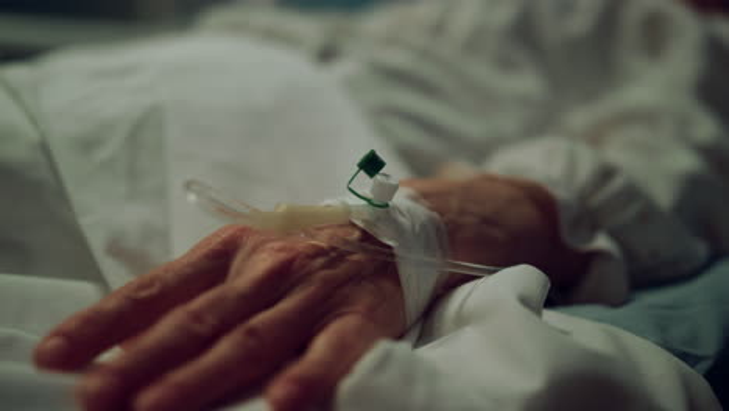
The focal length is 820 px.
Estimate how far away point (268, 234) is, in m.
0.339
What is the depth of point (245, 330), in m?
0.298
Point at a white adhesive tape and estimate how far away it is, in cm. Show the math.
Location: (410, 242)
Endpoints: (396, 195), (424, 310)
Span in pixels = √((424 − 396)² + (310 − 195)²) = 118 px
Real span ≈ 5.0 cm
Distance = focal length × real span / span in pixels = 820 × 5.0 / 118 = 34.7 cm
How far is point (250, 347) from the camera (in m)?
0.294
